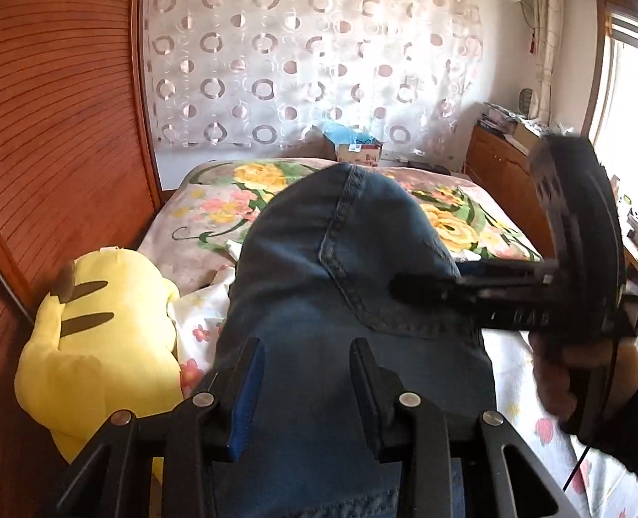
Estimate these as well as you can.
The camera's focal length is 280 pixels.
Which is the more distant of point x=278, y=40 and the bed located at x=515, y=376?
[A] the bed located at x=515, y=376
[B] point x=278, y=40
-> B
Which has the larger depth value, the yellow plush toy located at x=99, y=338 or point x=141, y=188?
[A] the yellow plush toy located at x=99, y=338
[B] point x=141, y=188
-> B
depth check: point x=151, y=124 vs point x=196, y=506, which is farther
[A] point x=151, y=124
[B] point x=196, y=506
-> A
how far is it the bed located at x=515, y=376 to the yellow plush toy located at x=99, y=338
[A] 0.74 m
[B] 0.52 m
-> B
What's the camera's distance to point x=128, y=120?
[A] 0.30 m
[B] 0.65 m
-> B
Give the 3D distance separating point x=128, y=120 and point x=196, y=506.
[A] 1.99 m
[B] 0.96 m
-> B
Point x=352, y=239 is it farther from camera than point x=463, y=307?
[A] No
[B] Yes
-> B
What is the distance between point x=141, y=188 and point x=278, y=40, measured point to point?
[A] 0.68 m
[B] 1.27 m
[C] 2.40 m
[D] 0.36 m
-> B
